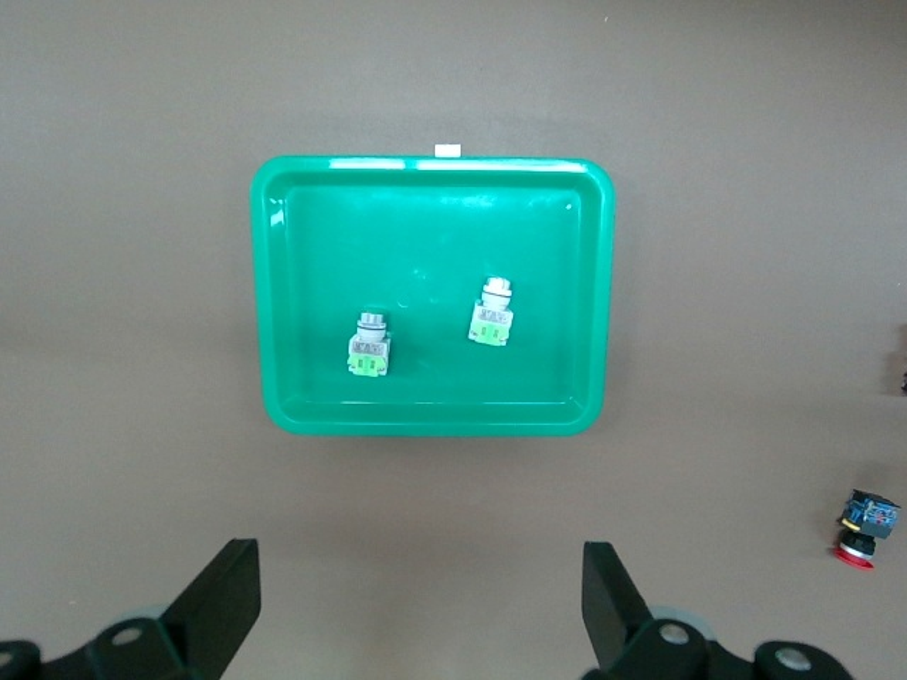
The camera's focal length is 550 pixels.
Prompt: From the tips of the fingers, how far is it to the shallow green plastic tray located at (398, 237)? [inches] Format: JSON
Response: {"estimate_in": 16.0}

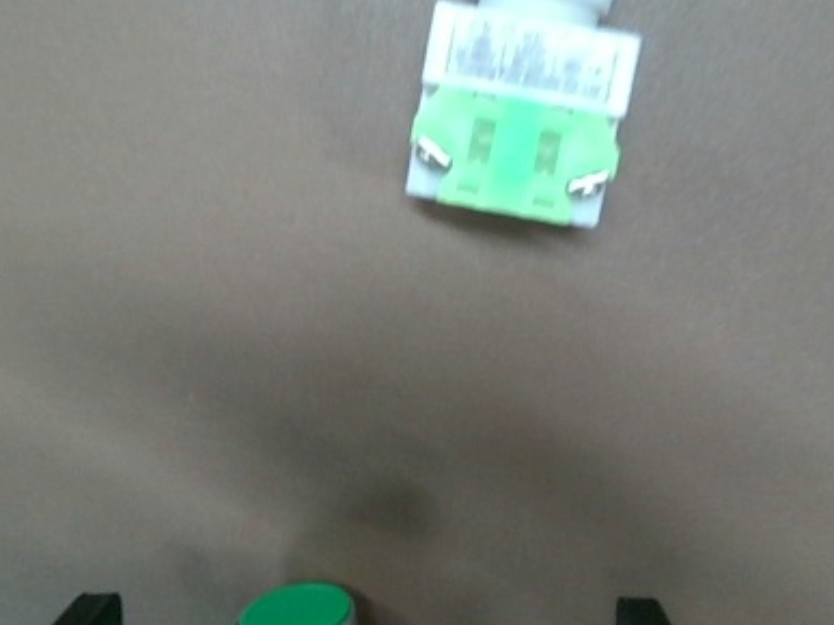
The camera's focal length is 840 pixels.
Prompt: From the tips of the fingers, how far is it to the green button? [inches] Format: JSON
Response: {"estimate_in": 0.9}

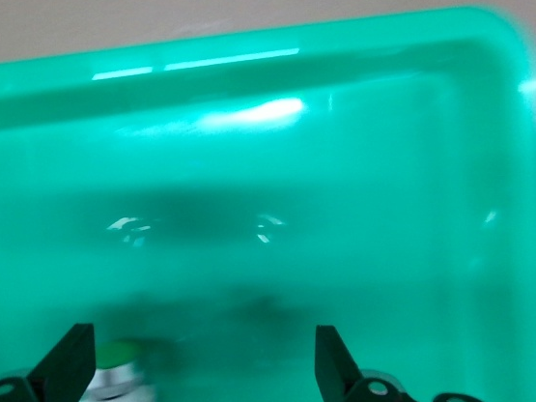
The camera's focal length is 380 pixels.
Prompt: From the tips of the fingers, how far is it to the shallow green plastic tray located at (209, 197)? [inches] Format: JSON
Response: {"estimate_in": 2.7}

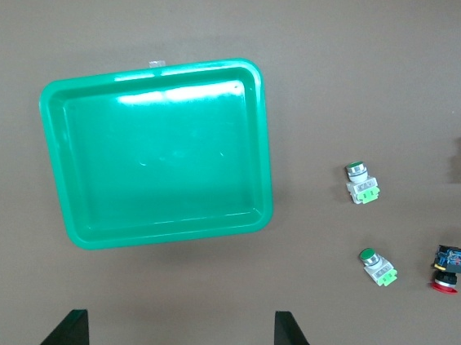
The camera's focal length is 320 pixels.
Prompt: From the tips of the fingers, how far is it to the shallow green plastic tray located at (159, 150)? [inches] Format: JSON
Response: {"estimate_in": 14.8}

